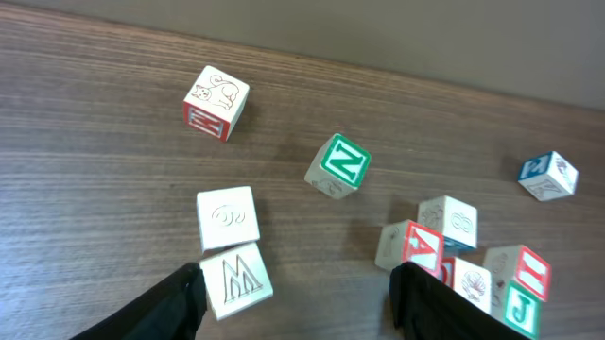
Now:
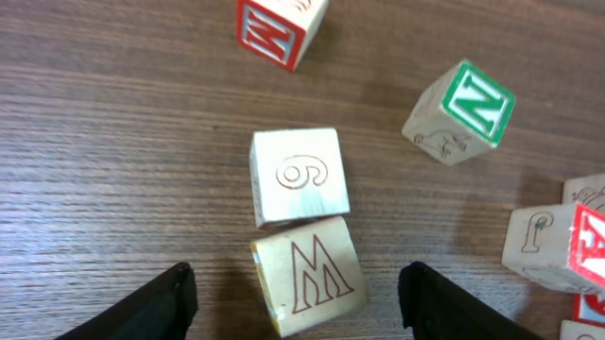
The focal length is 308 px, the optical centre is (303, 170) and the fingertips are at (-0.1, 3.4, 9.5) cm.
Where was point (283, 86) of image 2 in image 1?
[219, 152]
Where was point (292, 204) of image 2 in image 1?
[222, 236]
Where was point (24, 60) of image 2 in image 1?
[30, 147]
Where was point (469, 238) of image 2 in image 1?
[352, 248]
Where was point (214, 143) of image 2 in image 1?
[171, 196]
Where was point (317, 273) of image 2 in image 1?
[239, 277]
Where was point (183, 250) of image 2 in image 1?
[152, 271]
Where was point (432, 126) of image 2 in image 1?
[319, 176]
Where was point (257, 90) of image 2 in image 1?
[201, 156]
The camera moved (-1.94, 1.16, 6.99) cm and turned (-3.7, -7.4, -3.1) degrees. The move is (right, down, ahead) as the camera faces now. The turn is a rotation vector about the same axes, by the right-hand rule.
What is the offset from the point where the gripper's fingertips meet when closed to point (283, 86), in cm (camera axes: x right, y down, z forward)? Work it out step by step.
Match in image 1: (219, 152)
Lens distortion: small
Corrected for the turn = (219, 152) rotated by (3.7, 7.4, 3.1) degrees = (262, 129)
Disparity in y = 129 - 86 = 43 px
Pixels from centre = 129 - 170 = -41 px
Depth = (focal length · move down - pixels from centre · move ahead) / disparity = (308 · 1.16 - (-41) · 6.99) / 43 = (357.28 - (-286.59)) / 43 = 643.87 / 43 = 15.0 cm
Right of the camera = (x - centre x) · depth / focal length = (283 - 303) · 15.0 / 308 = -1.0 cm
Down from the camera = (y - centre y) · depth / focal length = (86 - 170) · 15.0 / 308 = -4.1 cm
From the fingertips = (right, down, depth) - fingertips = (-1.0, -4.1, 15.0) - (-0.1, 3.4, 9.5) = (-0.9, -7.5, 5.5) cm
Would closing now pinch that exact spot? no
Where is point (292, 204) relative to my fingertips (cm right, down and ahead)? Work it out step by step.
Match in image 1: (222, 236)
Lens distortion: small
Corrected for the turn = (222, 236) rotated by (3.7, 7.4, 3.1) degrees = (261, 211)
Disparity in x = 261 - 292 = -31 px
Pixels from centre = 261 - 303 = -42 px
Depth = (focal length · move right - pixels from centre · move ahead) / disparity = (308 · (-1.94) - (-42) · 6.99) / (-31) = (-597.52 - (-293.58)) / (-31) = -303.94 / (-31) = 9.8 cm
Right of the camera = (x - centre x) · depth / focal length = (292 - 303) · 9.8 / 308 = -0.4 cm
Down from the camera = (y - centre y) · depth / focal length = (204 - 170) · 9.8 / 308 = 1.1 cm
From the fingertips = (right, down, depth) - fingertips = (-0.4, 1.1, 9.8) - (-0.1, 3.4, 9.5) = (-0.3, -2.3, 0.3) cm
Would closing now pinch that exact spot? no
